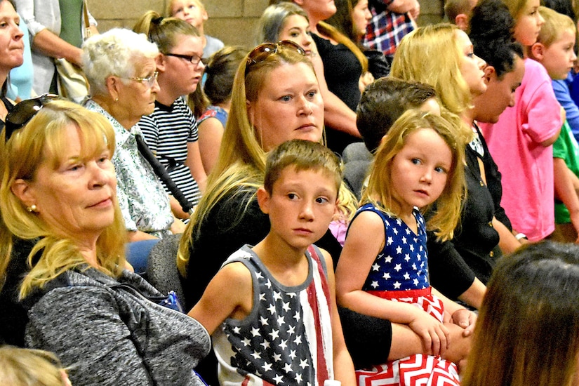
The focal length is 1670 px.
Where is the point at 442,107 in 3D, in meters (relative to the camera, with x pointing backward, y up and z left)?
(-6.03, 0.31, -0.55)

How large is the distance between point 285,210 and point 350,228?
61 cm

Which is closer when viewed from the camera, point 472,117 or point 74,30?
point 472,117

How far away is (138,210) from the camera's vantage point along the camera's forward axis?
259 inches

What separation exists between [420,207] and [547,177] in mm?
3739

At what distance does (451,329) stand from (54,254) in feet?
5.56

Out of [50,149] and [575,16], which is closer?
[50,149]

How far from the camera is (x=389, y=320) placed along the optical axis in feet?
15.4

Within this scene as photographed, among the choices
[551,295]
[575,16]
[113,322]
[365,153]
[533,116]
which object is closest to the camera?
[551,295]

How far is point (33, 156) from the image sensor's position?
3764 mm

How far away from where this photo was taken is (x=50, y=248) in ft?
11.9

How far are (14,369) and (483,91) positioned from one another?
436 centimetres

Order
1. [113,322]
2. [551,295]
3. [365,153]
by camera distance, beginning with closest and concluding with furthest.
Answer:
1. [551,295]
2. [113,322]
3. [365,153]

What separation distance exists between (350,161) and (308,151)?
197cm

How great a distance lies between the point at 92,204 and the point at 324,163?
2.26 feet

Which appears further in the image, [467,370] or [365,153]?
[365,153]

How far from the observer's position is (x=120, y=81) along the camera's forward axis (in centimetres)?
680

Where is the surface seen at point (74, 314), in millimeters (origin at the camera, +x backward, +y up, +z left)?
(-3441, -250, 443)

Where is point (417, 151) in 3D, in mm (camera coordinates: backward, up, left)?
(-4937, 123, -379)

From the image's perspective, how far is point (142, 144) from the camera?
6.93m

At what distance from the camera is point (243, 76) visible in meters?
5.04

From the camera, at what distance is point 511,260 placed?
300cm

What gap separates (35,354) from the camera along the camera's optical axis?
300 cm
